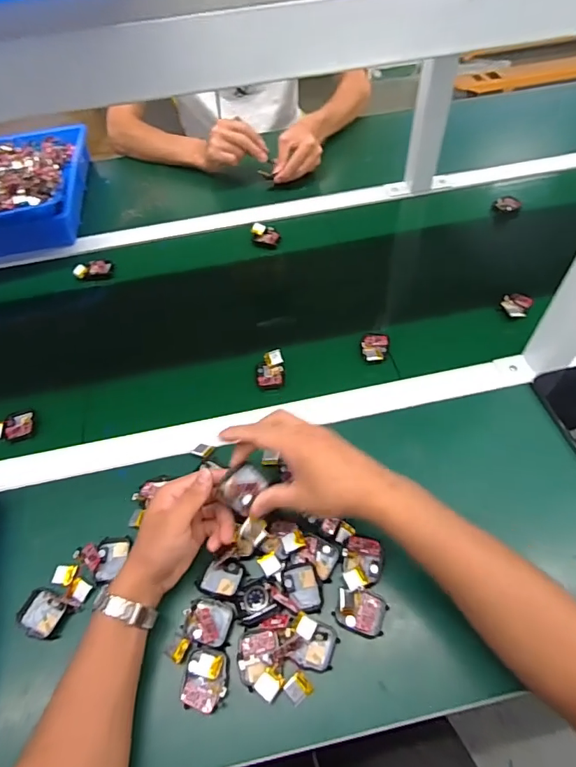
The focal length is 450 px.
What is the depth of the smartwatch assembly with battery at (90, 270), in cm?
75.4
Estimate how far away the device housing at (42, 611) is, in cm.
44.4
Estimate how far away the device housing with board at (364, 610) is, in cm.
42.4
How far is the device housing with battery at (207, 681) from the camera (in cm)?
40.5
